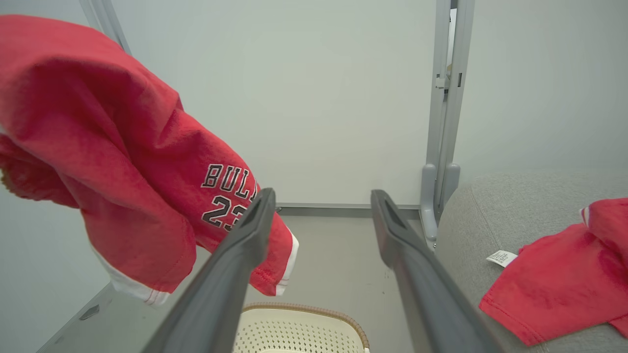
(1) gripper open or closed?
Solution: open
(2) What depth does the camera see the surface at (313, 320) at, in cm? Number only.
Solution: 48.1
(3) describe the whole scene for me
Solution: Two dark gripper fingers point into a space with pale wall panels and a grey floor. A red garment with white trim and BULLS-style lettering hangs on the left, and another red cloth lies on a grey upholstered surface on the right. A cream basket with small holes sits at the bottom, between the fingers.
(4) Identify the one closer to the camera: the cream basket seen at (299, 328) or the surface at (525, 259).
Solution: surface at (525, 259)
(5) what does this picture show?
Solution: A wrist-camera view of a two-finger gripper with red clothing on both sides and a cream perforated basket below.
